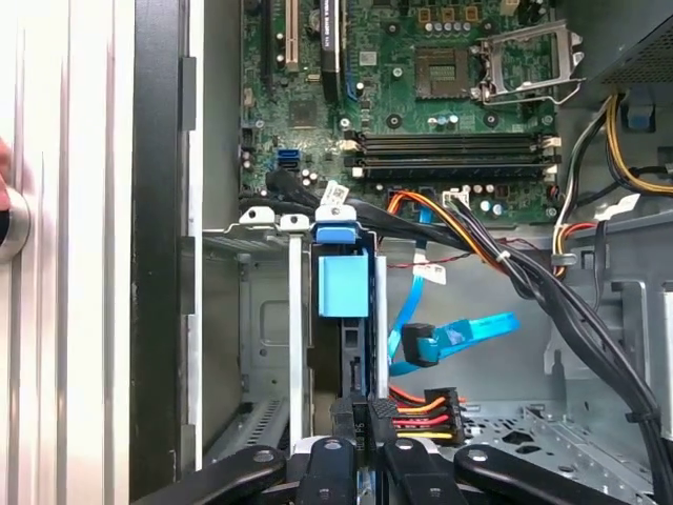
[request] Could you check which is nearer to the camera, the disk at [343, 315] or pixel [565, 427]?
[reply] the disk at [343, 315]
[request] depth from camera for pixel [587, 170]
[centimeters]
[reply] about 32.4 cm
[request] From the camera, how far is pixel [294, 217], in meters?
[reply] about 0.181 m
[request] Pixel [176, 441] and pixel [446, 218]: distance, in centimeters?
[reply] about 19.7 cm
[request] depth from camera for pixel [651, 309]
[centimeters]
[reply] about 22.2 cm
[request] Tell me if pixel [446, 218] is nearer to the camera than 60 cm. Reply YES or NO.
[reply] YES
